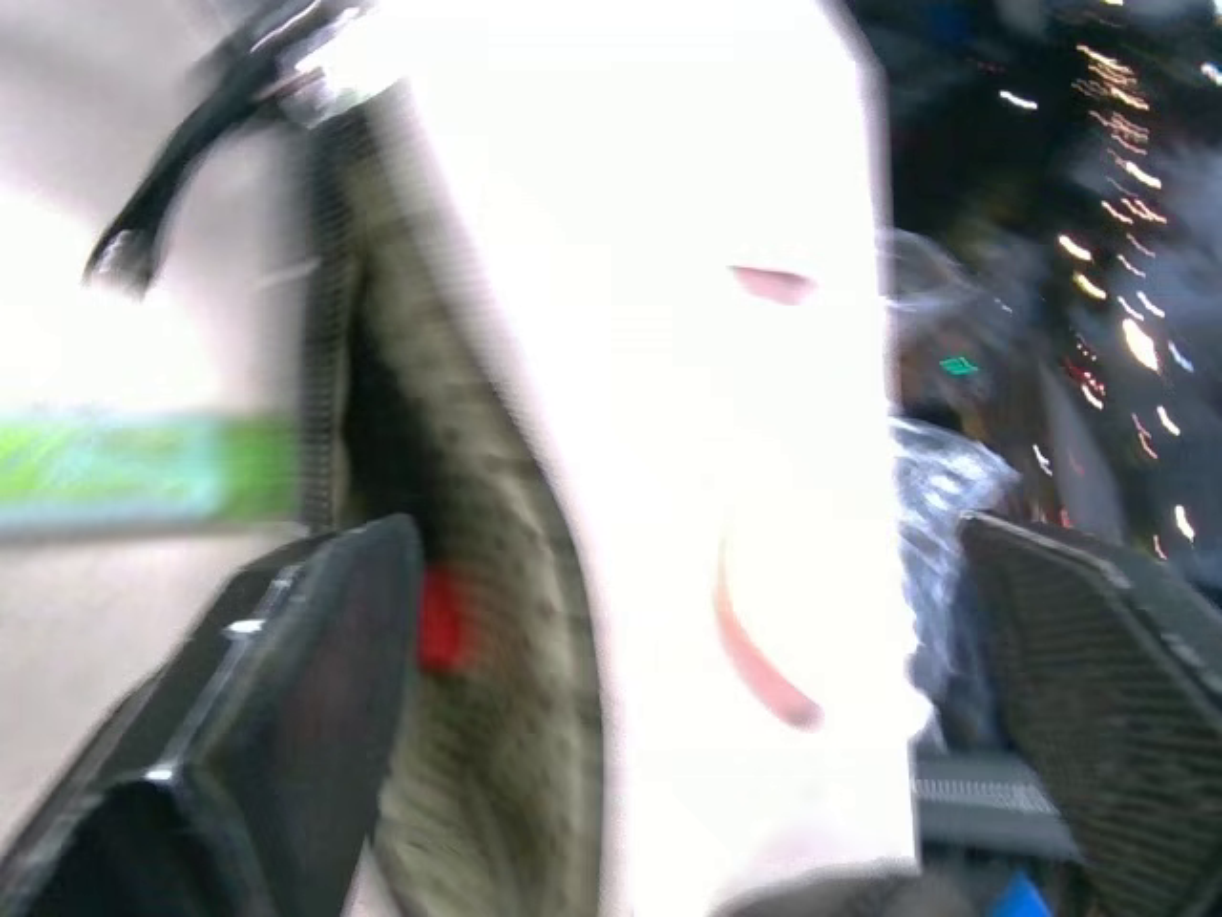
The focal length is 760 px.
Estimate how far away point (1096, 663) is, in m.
0.072
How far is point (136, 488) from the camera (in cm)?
18.6
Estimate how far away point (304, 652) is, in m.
0.066
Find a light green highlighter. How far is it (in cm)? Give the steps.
Location: (79, 469)
Edge pixels: (144, 416), (149, 523)
Size in pixels = sqrt((149 - 144)^2 + (523 - 416)^2) = 107 px
True size: about 2.7 cm
Distance = focal length * true size / size in pixels = 760 * 2.7 / 107 = 19.2 cm
